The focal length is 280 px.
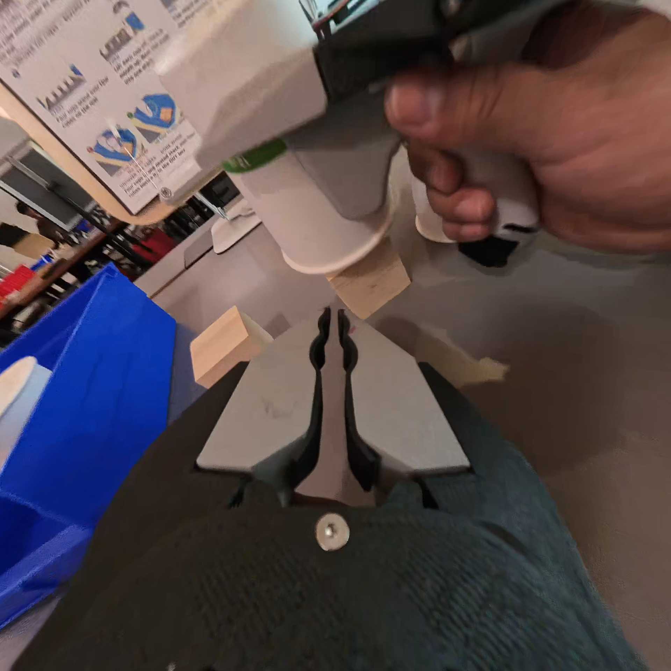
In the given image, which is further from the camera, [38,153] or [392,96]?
[38,153]

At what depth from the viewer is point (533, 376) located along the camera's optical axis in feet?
0.475

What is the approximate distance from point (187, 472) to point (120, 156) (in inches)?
17.44

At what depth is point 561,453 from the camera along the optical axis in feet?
0.402

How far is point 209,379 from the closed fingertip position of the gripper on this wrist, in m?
0.115

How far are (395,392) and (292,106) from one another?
98 millimetres

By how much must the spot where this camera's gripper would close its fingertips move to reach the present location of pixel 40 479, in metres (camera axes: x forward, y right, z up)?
(0.004, -0.164, -0.095)

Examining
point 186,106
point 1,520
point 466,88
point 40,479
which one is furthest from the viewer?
point 1,520

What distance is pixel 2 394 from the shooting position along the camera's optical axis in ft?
0.639

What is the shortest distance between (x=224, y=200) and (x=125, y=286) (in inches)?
52.47

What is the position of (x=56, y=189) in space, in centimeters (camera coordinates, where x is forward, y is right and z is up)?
(132.4, -131.2, 68.6)

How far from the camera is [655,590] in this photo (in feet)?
0.303

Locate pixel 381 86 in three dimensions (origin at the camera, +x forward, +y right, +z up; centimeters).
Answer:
(9.6, 1.6, 8.5)

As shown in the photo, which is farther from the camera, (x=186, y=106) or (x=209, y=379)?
(x=209, y=379)

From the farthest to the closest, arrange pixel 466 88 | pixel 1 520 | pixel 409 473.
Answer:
pixel 1 520, pixel 466 88, pixel 409 473

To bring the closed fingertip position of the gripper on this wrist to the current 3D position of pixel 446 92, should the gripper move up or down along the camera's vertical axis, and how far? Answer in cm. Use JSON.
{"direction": "up", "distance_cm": 6.2}

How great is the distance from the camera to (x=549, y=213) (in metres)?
0.135

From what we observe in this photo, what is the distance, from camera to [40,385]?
200mm

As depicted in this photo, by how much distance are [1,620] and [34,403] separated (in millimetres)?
148

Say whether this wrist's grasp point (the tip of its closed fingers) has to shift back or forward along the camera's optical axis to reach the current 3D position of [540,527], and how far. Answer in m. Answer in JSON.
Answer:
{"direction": "back", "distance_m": 0.099}

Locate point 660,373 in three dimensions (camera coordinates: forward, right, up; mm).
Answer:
(121, 140, -16)

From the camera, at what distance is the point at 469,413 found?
0.077m

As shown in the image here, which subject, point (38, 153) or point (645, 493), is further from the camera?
point (38, 153)

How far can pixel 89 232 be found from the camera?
217.9cm

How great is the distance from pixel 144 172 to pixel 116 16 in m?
0.150

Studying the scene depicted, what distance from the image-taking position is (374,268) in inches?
7.78

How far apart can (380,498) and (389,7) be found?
17.9 cm
